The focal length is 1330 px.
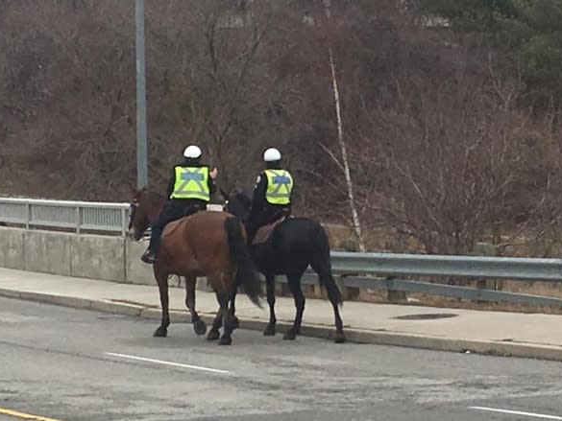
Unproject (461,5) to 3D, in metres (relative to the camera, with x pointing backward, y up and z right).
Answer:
(-55.08, 8.52, 7.48)

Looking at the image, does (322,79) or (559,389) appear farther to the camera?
(322,79)

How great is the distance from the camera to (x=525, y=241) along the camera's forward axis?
2637 centimetres

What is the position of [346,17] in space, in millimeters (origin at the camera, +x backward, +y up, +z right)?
(-56339, 8199, 2773)

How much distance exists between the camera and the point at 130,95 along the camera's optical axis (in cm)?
4529

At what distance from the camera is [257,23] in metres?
45.7

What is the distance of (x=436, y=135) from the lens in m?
29.0

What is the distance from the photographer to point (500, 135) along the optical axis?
28071 millimetres

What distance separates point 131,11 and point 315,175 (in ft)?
30.3

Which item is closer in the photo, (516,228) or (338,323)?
(338,323)

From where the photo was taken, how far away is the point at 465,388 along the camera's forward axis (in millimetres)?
12619

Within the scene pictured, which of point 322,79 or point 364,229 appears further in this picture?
point 322,79

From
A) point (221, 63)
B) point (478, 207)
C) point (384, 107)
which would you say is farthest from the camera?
point (384, 107)

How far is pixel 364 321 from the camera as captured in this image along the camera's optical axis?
1802 centimetres

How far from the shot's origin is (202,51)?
43.3 meters

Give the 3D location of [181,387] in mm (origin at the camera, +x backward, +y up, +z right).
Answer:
(-13039, -1750, -984)

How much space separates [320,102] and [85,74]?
10.9 metres

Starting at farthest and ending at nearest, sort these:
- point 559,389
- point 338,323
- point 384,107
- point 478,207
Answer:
point 384,107
point 478,207
point 338,323
point 559,389

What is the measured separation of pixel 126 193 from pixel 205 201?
2317 centimetres

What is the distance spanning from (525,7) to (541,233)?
26.8m

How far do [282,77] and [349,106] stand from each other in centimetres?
388

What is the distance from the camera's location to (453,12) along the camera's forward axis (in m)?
55.7

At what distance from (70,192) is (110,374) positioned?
3192cm
